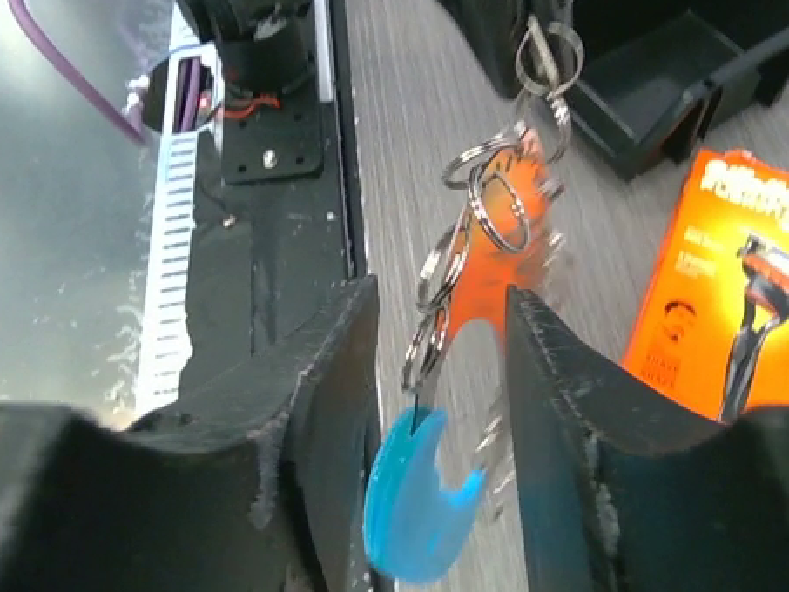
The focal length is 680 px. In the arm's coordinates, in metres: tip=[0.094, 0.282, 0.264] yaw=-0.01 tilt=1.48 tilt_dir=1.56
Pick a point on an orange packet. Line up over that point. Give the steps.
Orange packet: at (732, 331)
Spot straight below the gripper: (439, 322)
Offset right in the picture ≈ 0.153 m
Offset up in the picture ≈ 0.093 m
Picture right, in the arm's axes = (cos(yaw), sin(yaw)) = (cos(-0.01), sin(-0.01)) = (1.000, -0.010)
Picture up, in the arm's axes = (-sin(yaw), cos(yaw)) = (0.010, 1.000)
Move = offset right · picture right + offset up · picture up = 0.153 · (1.000, -0.010) + 0.093 · (0.010, 1.000) = (0.154, 0.091) m
New position = tip + move = (0.094, 0.282) + (0.154, 0.091) = (0.248, 0.373) m
Distance to move = √(0.154² + 0.091²) = 0.179 m
Lined up before the move (within 0.02 m)? 0.179 ≥ 0.02, so no
